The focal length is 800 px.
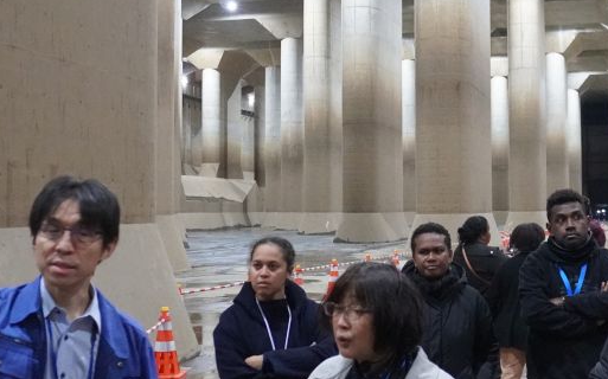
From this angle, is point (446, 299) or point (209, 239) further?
point (209, 239)

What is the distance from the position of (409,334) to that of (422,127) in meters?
18.2

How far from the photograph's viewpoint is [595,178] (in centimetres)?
6847

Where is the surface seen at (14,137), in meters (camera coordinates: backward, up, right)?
(-6.65, 0.42, -2.29)

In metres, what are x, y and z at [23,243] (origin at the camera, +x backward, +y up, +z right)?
(-6.58, -0.42, -2.20)

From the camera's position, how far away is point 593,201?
6739 cm

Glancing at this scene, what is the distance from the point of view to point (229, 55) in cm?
5120

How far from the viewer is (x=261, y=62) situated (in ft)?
163

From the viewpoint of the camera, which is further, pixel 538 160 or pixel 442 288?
pixel 538 160

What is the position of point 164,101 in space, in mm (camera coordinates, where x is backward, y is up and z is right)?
(-17188, 1876, -2911)

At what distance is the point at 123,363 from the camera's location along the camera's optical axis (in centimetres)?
247

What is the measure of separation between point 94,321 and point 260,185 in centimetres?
5312

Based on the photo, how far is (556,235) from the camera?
4359mm

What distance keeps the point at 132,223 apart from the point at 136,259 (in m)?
0.43

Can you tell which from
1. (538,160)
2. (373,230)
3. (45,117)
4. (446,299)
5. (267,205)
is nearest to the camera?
(446,299)

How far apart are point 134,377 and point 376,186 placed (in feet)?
80.4

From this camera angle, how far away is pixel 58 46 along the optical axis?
7102mm

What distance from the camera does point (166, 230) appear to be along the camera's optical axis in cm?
1567

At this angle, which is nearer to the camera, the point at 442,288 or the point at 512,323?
the point at 442,288

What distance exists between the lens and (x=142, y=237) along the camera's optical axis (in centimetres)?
837

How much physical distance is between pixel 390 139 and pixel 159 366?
2042 cm

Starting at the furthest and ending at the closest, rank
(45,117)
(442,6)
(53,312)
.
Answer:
1. (442,6)
2. (45,117)
3. (53,312)

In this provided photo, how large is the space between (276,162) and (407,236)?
2410 centimetres
